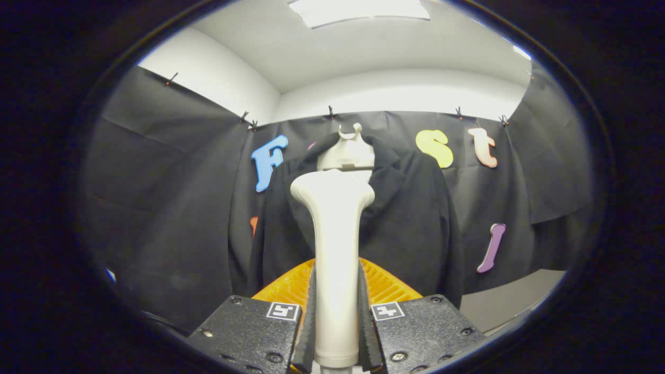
Which is farther away in this picture, the black fleece jacket @ (415, 220) or the cream plastic garment steamer @ (335, 252)?
Answer: the black fleece jacket
Which is farther away in this picture, the point at (475, 122) or the point at (450, 198)?
Answer: the point at (475, 122)
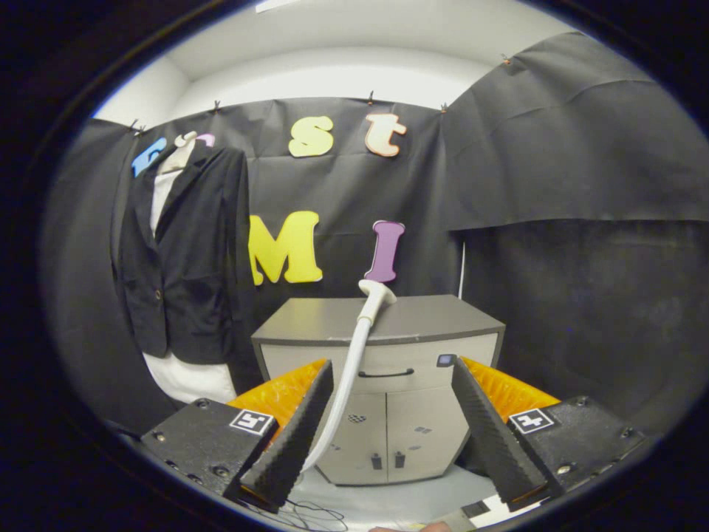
Which is farther away in this picture, the point at (495, 230) or the point at (362, 94)?
Answer: the point at (362, 94)
Which is farther away in this picture, the garment steamer @ (356, 349) or the low grey cabinet @ (377, 326)?
Answer: the low grey cabinet
